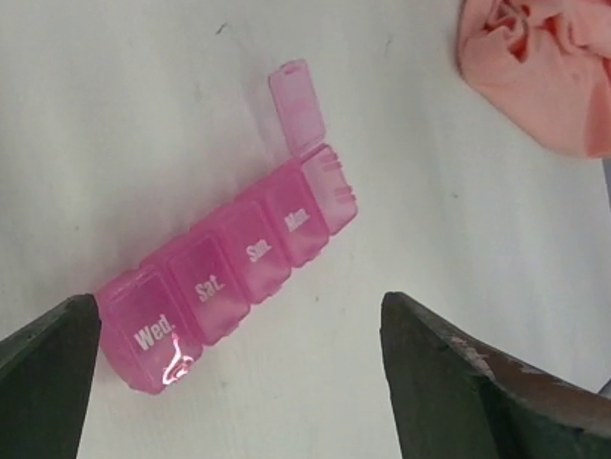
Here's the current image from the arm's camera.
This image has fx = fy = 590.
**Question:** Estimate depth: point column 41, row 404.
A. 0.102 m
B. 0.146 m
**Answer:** A

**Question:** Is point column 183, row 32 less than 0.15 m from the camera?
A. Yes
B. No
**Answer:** B

